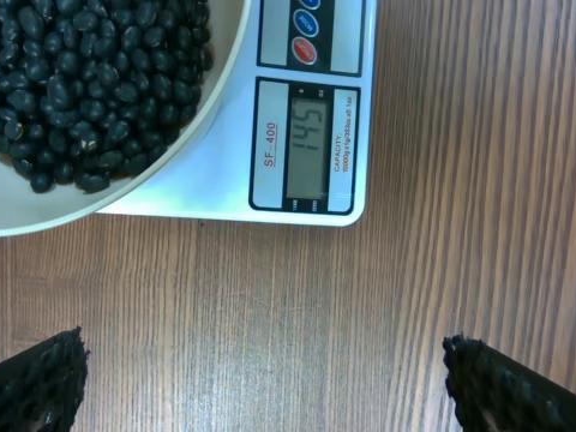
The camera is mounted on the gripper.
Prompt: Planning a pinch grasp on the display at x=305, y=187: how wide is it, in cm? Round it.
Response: Roughly 2 cm

